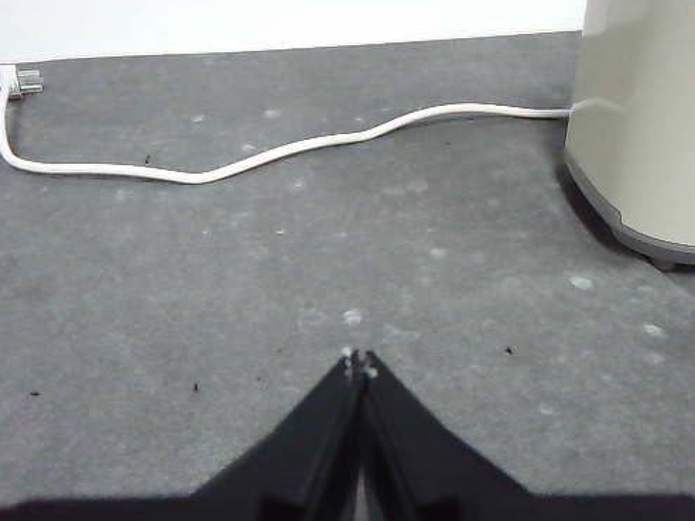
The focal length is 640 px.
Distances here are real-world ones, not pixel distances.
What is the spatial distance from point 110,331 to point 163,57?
18.04 inches

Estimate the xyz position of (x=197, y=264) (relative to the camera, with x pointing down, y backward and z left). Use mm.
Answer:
(2, -369, 86)

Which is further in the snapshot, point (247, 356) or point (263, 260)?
point (263, 260)

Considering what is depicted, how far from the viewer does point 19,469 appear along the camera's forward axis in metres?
0.258

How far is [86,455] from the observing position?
0.860 ft

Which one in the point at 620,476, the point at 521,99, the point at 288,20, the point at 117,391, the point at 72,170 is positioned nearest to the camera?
the point at 620,476

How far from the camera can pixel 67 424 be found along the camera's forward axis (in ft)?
0.905

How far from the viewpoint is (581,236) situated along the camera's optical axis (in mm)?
376

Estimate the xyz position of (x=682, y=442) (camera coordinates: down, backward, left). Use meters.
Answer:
(0.072, -0.254, -0.132)

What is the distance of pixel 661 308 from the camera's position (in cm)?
32.0

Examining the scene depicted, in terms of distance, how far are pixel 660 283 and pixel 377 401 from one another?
28.2 centimetres

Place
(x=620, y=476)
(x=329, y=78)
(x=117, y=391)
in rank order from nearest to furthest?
(x=620, y=476) < (x=117, y=391) < (x=329, y=78)

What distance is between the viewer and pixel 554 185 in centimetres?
42.8

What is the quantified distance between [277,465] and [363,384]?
3.0 centimetres

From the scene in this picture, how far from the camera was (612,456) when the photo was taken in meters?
0.250

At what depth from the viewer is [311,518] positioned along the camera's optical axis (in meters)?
0.079

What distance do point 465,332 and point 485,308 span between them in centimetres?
2.2

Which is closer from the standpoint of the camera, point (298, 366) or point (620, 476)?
point (620, 476)

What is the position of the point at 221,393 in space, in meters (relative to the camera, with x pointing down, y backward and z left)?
(0.059, -0.286, 0.056)

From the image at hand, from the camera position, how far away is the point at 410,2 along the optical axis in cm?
69.9

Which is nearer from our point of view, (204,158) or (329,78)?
(204,158)

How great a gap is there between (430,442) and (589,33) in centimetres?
33.8

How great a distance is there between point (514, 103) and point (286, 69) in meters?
0.234
